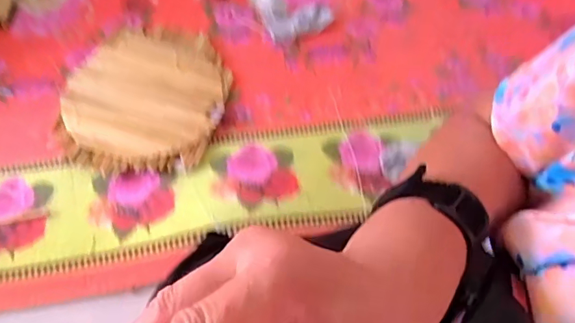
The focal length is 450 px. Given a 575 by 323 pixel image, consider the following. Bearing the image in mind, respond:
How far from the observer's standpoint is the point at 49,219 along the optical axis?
0.757 m

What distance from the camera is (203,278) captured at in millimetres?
175

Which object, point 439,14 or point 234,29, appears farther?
point 439,14

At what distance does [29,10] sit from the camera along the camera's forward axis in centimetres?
104.1

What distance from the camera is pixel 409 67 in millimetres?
1135

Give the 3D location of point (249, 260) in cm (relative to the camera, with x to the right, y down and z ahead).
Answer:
(-1.5, 3.8, 17.4)

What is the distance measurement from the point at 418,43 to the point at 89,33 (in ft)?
2.642

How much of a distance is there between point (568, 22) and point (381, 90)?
0.593 m

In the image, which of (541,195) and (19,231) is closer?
(541,195)

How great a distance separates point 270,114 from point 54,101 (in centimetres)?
44.9

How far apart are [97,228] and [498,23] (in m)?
1.046

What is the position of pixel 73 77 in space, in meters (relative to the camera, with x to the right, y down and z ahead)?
(-0.459, -0.180, 0.905)

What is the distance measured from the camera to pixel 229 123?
35.71 inches

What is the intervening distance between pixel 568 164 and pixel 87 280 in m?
0.686

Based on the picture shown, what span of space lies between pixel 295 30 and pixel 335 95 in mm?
191

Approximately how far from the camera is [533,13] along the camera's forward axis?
116.0 cm

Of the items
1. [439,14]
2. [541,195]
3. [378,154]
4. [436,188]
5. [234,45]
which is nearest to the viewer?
[436,188]

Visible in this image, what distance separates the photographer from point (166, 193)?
0.794m

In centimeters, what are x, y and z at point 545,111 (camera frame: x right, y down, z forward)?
(15.0, -3.0, 27.5)

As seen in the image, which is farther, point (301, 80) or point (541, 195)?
point (301, 80)

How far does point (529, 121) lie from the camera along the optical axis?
28.5 centimetres

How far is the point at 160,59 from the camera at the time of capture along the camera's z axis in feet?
3.073

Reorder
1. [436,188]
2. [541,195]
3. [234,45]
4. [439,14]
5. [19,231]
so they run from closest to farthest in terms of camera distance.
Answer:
[436,188] < [541,195] < [19,231] < [234,45] < [439,14]
